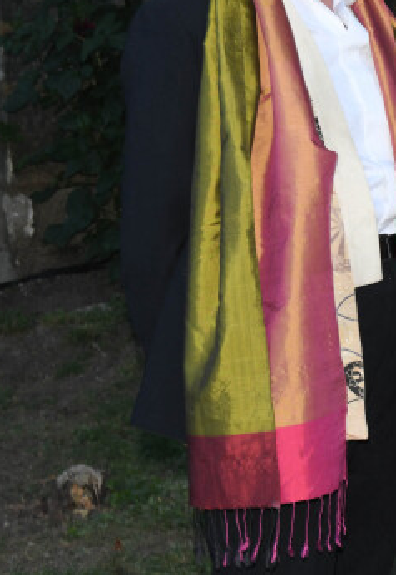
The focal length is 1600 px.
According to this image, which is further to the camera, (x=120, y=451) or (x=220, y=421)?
(x=120, y=451)

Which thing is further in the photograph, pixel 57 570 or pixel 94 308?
pixel 94 308

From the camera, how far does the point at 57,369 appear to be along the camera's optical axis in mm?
6059

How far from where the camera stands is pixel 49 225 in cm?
685

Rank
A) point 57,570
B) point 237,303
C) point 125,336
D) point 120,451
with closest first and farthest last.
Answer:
1. point 237,303
2. point 57,570
3. point 120,451
4. point 125,336

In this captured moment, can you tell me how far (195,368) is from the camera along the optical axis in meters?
2.26

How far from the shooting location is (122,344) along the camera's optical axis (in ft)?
20.3

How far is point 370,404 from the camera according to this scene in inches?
95.9

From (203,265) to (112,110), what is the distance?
4.15 metres

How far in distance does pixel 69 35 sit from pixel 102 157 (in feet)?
1.64

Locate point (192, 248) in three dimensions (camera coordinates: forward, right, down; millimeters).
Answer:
(2274, -8, -55)

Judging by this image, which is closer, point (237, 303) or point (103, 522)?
point (237, 303)

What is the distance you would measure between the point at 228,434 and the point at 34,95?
4.29 metres

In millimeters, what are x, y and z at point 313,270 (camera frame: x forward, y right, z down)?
(2275, 165, -25)

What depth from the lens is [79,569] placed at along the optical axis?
4284 mm

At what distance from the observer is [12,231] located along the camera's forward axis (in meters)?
6.87

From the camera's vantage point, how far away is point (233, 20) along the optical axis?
2301mm

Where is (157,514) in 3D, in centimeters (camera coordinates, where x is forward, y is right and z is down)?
(464, -12, 66)

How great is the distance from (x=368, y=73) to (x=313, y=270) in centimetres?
37

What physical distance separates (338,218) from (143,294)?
0.31 meters

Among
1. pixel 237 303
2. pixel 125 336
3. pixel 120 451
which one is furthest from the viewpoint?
pixel 125 336

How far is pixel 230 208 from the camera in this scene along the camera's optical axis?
7.36 ft

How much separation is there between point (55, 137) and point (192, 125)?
4.56 meters
